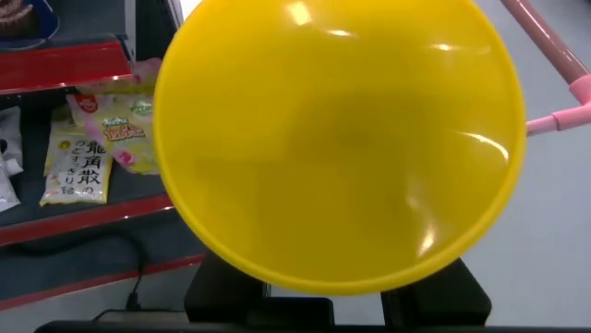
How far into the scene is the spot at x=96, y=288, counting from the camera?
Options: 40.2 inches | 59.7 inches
40.2 inches

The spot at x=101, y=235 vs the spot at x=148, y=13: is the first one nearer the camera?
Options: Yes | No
No

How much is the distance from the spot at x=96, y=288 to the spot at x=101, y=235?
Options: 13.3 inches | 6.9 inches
6.9 inches

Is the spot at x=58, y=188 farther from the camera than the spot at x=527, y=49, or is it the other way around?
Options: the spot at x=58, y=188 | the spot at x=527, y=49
the spot at x=527, y=49

